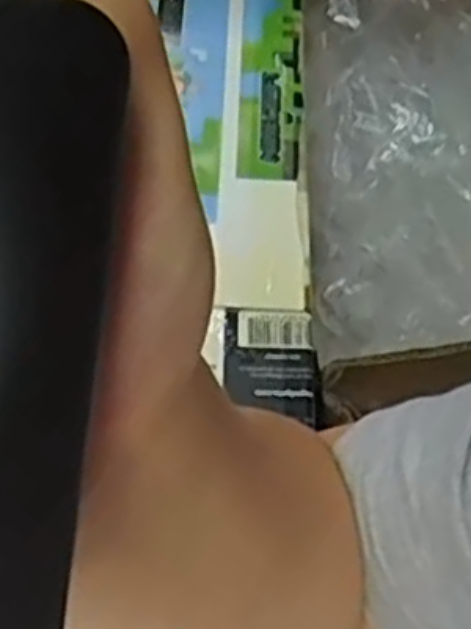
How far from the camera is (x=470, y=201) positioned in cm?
64.2

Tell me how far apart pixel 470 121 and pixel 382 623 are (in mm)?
510

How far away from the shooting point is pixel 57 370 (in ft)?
0.375

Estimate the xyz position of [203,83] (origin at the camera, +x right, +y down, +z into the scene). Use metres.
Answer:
(-0.019, -0.136, 0.533)

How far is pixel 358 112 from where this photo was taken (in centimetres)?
76.2

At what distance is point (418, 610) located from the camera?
28.6 centimetres

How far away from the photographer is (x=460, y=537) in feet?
0.893

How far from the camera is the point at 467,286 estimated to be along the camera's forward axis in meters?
0.657

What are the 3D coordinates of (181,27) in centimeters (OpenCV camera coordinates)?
(-3.4, -17.9, 56.2)

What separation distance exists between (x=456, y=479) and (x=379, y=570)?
0.134 feet

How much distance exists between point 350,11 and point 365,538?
54.5 centimetres

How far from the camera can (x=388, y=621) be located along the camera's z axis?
29.6 centimetres

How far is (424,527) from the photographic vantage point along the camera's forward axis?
0.281m

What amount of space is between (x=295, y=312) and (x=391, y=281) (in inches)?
12.34

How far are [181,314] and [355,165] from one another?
2.170 feet

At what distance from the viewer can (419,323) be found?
0.704 metres

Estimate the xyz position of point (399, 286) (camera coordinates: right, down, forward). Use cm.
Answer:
(13.2, -2.3, 74.1)

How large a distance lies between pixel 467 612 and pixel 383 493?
4.1 centimetres
